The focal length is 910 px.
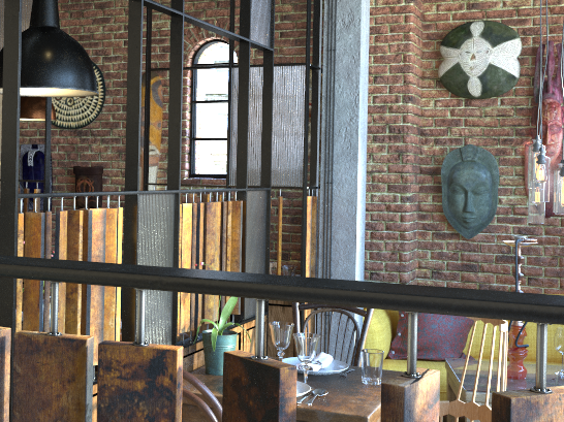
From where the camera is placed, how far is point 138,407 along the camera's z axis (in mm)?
638

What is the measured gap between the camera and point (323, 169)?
517 cm

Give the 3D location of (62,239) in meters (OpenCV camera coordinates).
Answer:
(-0.65, 0.09, 2.65)

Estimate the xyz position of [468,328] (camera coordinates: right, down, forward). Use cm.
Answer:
(112, 71, 585)

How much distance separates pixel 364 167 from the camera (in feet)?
17.2

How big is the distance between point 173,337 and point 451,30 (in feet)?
12.2

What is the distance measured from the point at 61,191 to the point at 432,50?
3.15 meters

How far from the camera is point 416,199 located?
6449 mm

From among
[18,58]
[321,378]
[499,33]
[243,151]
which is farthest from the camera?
[499,33]

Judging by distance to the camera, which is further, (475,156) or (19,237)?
(475,156)

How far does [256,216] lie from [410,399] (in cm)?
371

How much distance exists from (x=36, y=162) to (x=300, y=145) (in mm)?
3212

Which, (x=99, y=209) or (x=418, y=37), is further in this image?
(x=418, y=37)

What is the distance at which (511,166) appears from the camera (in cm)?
636

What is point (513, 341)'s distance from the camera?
476 cm

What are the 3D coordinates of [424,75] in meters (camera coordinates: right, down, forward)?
(0.96, -0.94, 6.50)

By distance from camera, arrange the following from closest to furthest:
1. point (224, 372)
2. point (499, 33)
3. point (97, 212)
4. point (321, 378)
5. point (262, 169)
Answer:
point (224, 372), point (97, 212), point (321, 378), point (262, 169), point (499, 33)

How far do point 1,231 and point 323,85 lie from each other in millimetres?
3029

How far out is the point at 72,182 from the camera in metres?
7.38

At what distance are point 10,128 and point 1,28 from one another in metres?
3.44

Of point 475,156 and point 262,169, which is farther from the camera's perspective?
point 475,156

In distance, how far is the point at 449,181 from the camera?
252 inches

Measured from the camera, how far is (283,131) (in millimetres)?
4977
